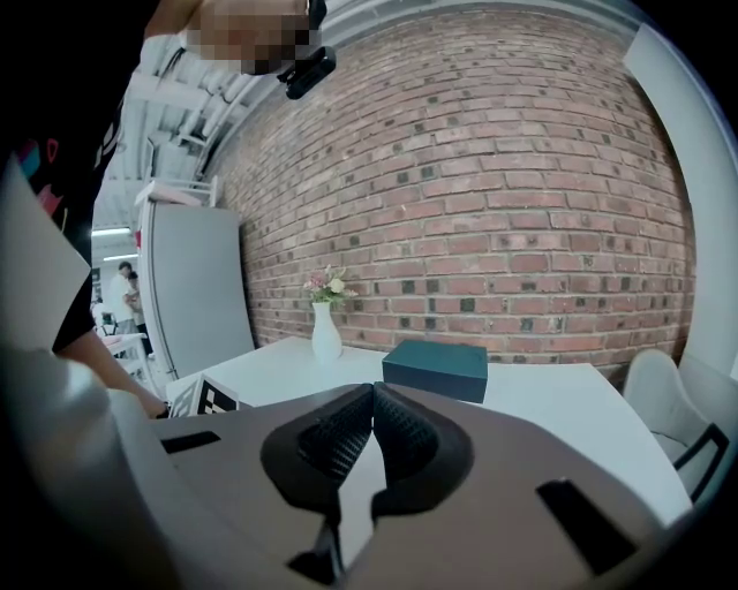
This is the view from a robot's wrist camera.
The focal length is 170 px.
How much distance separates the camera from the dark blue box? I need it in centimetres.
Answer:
approx. 36.4cm
